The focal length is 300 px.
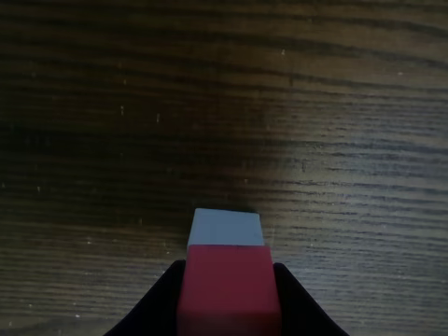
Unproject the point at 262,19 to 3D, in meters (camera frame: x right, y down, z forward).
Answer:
(0.013, -0.049, 0.100)

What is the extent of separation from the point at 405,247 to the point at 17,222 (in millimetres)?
163

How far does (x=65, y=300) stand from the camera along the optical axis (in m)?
0.137

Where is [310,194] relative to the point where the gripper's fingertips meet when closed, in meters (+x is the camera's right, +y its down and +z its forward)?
(0.034, -0.025, 0.023)

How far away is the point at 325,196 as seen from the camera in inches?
4.72

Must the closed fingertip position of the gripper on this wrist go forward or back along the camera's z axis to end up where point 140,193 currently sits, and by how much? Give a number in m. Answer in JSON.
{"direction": "forward", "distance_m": 0.024}

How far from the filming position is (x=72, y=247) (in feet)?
0.420

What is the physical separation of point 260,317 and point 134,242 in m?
0.077

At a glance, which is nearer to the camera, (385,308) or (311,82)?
(311,82)

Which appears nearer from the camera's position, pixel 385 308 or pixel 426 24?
pixel 426 24

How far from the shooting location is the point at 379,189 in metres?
0.119

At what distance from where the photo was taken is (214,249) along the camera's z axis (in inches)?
3.46

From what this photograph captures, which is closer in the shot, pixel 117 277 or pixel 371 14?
pixel 371 14

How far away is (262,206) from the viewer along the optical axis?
0.121 meters

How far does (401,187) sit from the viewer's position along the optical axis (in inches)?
4.67

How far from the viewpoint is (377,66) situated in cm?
10.4

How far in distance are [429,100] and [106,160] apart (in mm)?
121

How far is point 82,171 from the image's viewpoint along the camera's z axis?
0.117m

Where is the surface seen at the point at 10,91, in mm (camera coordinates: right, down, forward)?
(-77, -27, 108)

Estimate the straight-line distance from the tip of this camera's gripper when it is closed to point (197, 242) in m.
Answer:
0.015

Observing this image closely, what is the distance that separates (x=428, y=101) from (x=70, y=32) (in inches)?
5.01

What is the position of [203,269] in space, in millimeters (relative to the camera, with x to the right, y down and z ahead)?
(-5, 27, 81)

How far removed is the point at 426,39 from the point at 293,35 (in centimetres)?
4.5

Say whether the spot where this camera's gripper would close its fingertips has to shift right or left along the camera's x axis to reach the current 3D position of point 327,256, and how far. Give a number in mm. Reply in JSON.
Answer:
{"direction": "right", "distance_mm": 44}

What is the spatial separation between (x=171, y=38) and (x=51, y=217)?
0.281 ft
